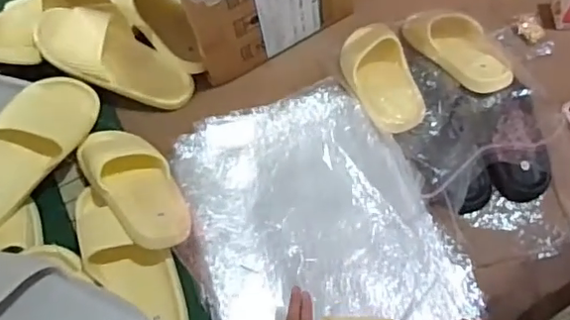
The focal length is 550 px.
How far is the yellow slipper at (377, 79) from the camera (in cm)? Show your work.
Opposite edges: (359, 28), (401, 133)
True size parallel to the image plane ~ 17.6 cm
Apparent size = sqrt((401 - 359)**2 + (133 - 28)**2) = 113 px
Depth = focal length * true size / apparent size = 550 * 17.6 / 113 = 85.7 cm
